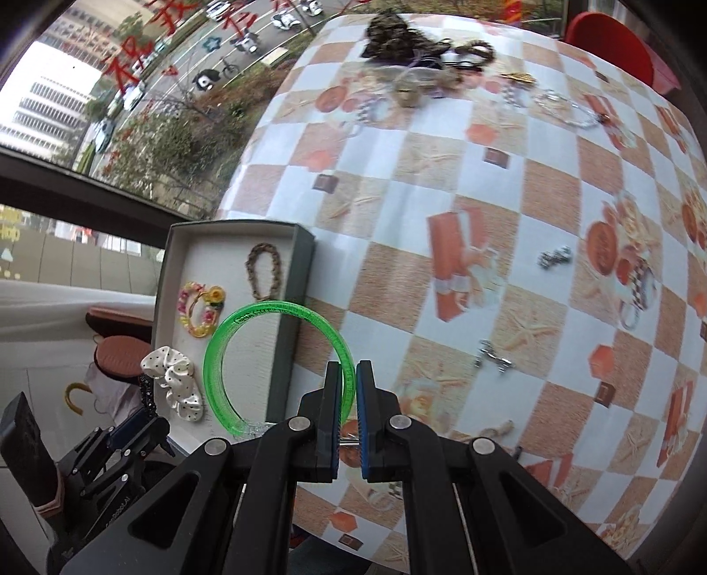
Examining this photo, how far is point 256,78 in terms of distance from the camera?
1.79 metres

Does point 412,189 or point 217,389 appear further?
point 412,189

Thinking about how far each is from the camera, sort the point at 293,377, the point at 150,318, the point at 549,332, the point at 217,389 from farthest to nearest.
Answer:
1. the point at 150,318
2. the point at 293,377
3. the point at 549,332
4. the point at 217,389

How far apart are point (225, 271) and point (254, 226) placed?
73 millimetres

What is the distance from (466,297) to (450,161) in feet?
0.44

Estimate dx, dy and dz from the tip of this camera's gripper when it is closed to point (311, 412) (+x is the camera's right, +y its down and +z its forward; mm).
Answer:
(-13, 0, -44)

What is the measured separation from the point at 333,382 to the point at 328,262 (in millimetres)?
171

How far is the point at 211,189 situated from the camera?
231.4 centimetres

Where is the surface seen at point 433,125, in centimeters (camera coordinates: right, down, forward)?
(9.1, -18.5, 23.2)

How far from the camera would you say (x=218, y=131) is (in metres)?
2.08

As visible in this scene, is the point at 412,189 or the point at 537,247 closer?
the point at 537,247

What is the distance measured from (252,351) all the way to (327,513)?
198mm

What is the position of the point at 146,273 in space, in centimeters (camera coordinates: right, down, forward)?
(-264.4, -38.2, 286.9)

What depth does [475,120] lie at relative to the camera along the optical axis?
216 millimetres

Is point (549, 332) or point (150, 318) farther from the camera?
point (150, 318)

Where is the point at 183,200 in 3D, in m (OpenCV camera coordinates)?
(-1.811, -1.129, 2.466)

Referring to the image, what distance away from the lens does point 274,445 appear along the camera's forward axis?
0.07 metres

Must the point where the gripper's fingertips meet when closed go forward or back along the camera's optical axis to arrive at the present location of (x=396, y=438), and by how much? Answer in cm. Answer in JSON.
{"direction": "back", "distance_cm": 5.9}

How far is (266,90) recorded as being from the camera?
1774mm

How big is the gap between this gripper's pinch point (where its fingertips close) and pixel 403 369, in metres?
0.11

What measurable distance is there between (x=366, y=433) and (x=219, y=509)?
0.152 ft

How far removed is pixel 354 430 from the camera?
232mm

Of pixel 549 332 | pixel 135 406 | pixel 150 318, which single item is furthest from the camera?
pixel 150 318

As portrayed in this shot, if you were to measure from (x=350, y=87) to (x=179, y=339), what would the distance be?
15.84 inches

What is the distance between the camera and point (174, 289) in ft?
1.05

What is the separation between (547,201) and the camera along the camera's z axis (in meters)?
0.19

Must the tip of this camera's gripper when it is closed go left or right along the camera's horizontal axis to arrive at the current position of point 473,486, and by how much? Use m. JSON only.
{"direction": "right", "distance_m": 0.031}
